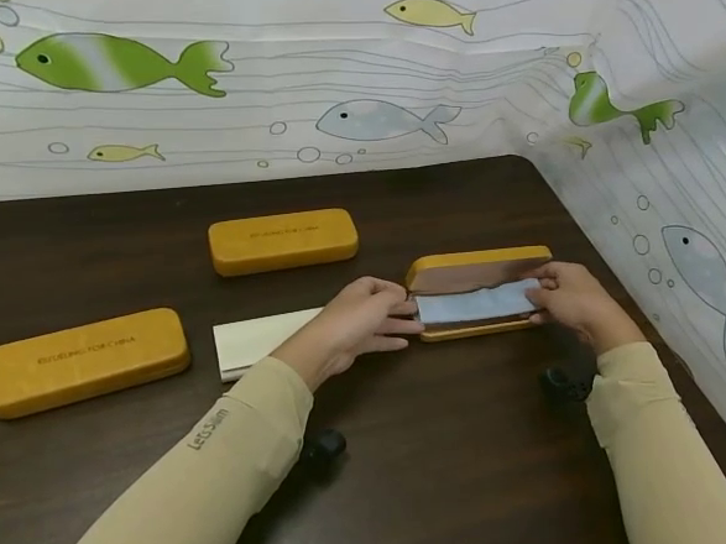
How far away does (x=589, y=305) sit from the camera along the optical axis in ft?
1.751

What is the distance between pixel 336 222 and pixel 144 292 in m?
0.221

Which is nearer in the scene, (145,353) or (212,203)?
(145,353)

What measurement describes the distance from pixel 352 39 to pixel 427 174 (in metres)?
0.314

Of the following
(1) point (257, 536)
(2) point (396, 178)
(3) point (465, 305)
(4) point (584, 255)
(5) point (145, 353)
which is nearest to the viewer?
(1) point (257, 536)

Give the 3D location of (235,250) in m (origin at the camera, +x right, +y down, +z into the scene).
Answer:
(-0.136, -0.026, 0.642)

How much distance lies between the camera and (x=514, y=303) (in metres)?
0.627

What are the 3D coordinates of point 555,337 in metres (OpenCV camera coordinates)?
(0.222, 0.083, 0.643)

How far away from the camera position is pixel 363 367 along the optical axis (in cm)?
60.6

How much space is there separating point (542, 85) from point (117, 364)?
578 millimetres

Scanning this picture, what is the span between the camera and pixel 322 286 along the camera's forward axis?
0.671m

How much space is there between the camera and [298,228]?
2.163 feet

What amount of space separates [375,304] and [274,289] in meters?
0.180

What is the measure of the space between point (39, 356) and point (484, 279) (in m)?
0.440

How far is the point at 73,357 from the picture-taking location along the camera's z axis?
1.769 feet

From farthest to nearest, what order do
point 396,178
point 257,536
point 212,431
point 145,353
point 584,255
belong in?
point 396,178
point 584,255
point 145,353
point 257,536
point 212,431

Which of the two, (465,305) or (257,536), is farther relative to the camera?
(465,305)

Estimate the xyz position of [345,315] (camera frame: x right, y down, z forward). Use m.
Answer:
(-0.014, 0.041, 0.501)

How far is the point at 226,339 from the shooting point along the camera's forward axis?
1.859ft

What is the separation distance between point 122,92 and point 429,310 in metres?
0.382

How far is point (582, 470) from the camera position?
1.795 feet

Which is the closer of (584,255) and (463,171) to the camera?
(584,255)

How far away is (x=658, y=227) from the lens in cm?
62.0
